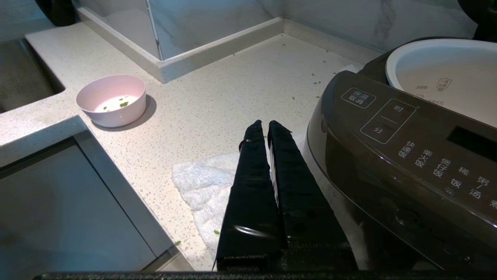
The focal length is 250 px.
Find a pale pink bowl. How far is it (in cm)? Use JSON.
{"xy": [114, 86], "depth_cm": 49.0}
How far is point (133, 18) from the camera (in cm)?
51.7
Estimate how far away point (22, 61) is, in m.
0.74
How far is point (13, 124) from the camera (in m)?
0.45
